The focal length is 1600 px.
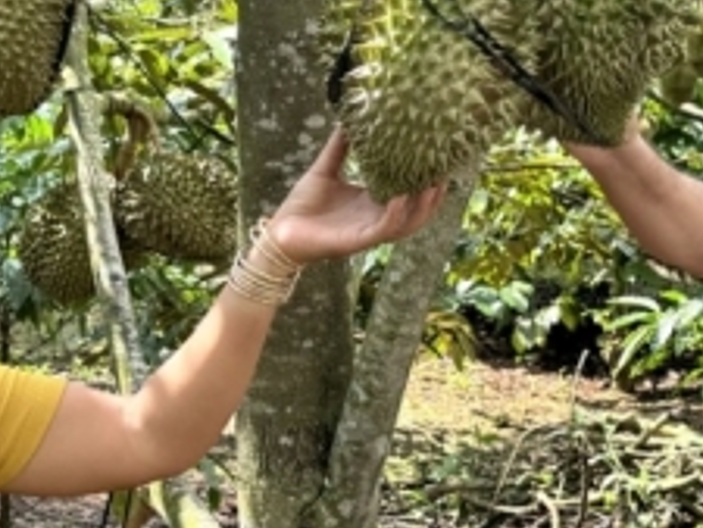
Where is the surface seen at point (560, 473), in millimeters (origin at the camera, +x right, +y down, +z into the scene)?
(716, 720, 5535)

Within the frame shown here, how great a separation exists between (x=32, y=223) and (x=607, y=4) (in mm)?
1505

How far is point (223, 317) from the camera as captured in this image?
157 centimetres

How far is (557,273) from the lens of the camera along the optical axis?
14.1 feet

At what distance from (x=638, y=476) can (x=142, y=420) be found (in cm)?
390

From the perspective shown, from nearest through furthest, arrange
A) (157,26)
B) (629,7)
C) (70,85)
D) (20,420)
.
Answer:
1. (629,7)
2. (20,420)
3. (70,85)
4. (157,26)

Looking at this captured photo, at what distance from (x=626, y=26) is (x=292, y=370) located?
1.86 ft

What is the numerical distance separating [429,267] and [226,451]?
15.8 ft

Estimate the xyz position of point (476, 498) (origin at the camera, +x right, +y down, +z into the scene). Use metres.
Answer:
(0.42, 0.79, 5.43)

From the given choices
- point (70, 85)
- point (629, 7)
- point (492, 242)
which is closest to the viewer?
point (629, 7)

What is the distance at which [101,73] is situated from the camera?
307 cm

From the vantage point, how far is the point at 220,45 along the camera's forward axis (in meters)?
3.09

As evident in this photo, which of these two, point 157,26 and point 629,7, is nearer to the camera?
point 629,7

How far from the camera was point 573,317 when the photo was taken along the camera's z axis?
5.57 m

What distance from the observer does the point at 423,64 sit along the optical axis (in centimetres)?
126

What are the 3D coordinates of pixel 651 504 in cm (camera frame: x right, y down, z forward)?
(101, 81, 545)

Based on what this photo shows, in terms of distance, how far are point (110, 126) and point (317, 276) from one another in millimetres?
1228

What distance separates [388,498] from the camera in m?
5.80

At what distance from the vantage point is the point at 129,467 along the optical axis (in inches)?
65.0

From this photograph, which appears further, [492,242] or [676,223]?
[492,242]

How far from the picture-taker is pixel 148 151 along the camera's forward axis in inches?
98.3

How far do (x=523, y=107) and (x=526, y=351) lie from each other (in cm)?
641

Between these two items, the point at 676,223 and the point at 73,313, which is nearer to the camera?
the point at 676,223
